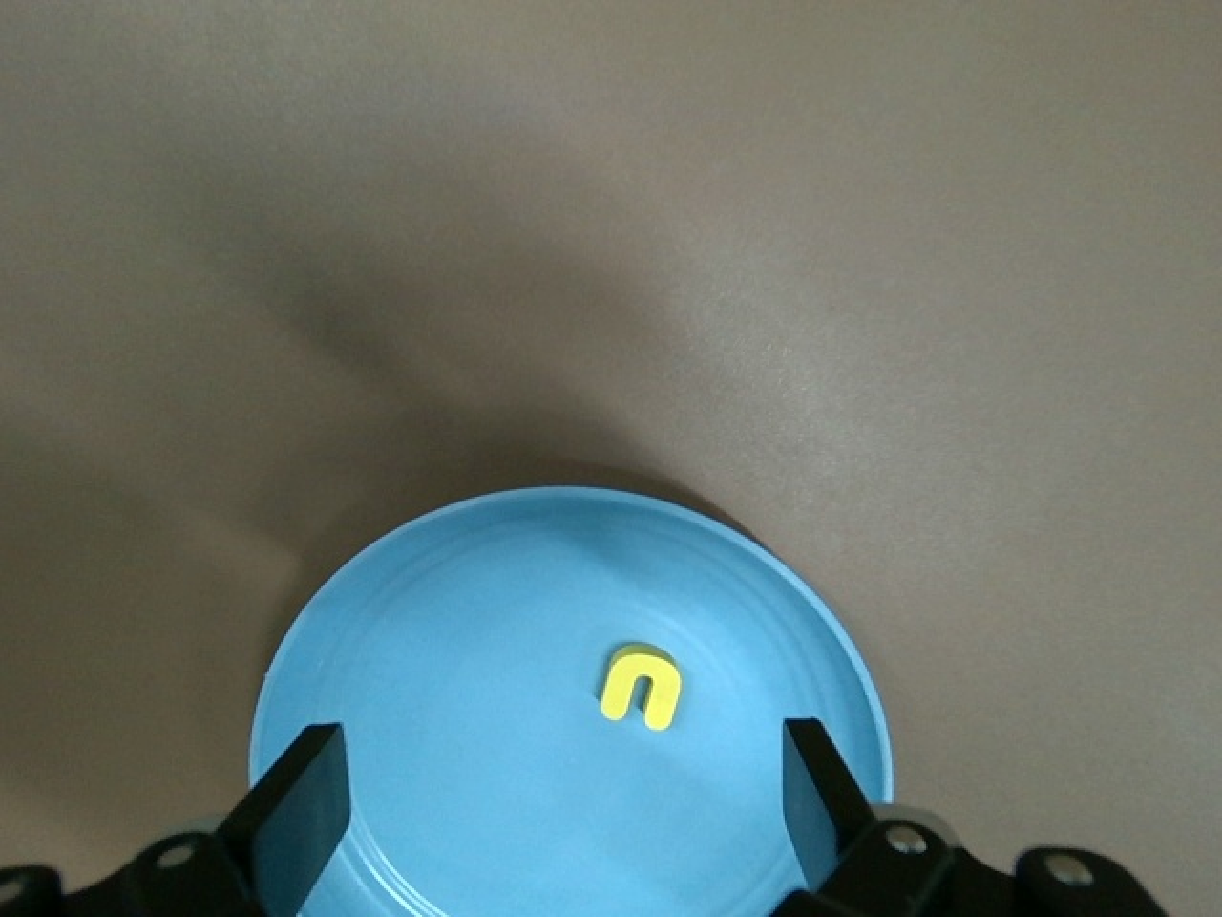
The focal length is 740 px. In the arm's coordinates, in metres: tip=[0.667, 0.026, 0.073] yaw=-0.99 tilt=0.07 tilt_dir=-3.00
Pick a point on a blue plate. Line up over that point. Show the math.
Blue plate: pixel (461, 644)
Where the gripper would land: (585, 611)
Offset right in the image ≈ -0.041 m
Offset up in the image ≈ -0.011 m
Image right, in the arm's axes = (cos(yaw), sin(yaw)) = (cos(-0.99), sin(-0.99)) = (0.549, -0.836)
Image up, in the arm's axes = (-sin(yaw), cos(yaw)) = (0.836, 0.549)
Move = offset right × image right + offset up × image up = -0.041 × (0.549, -0.836) + (-0.011) × (0.836, 0.549) = (-0.032, 0.028) m
New position = tip + move = (0.667, 0.026) + (-0.032, 0.028) = (0.635, 0.054) m
Distance to move = √((-0.032)² + 0.028²) = 0.043 m
Lined up before moving (within 0.02 m)? 0.043 ≥ 0.02, so no
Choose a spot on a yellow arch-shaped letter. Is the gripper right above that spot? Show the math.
Yellow arch-shaped letter: pixel (638, 660)
Where the gripper would land: (585, 611)
Offset right in the image ≈ 0.016 m
Offset up in the image ≈ -0.014 m
Image right, in the arm's axes = (cos(yaw), sin(yaw)) = (cos(-0.99), sin(-0.99)) = (0.549, -0.836)
Image up, in the arm's axes = (-sin(yaw), cos(yaw)) = (0.836, 0.549)
Move = offset right × image right + offset up × image up = 0.016 × (0.549, -0.836) + (-0.014) × (0.836, 0.549) = (-0.003, -0.021) m
New position = tip + move = (0.667, 0.026) + (-0.003, -0.021) = (0.664, 0.005) m
Distance to move = √((-0.003)² + (-0.021)²) = 0.021 m
Lined up (within 0.02 m)? 0.021 ≥ 0.02, so no
